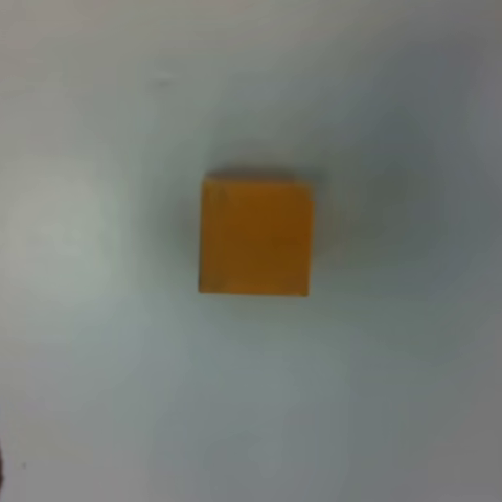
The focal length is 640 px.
Question: Is the orange cube small enough across to fit a 2 in opening? Answer yes or no.
Answer: Yes.

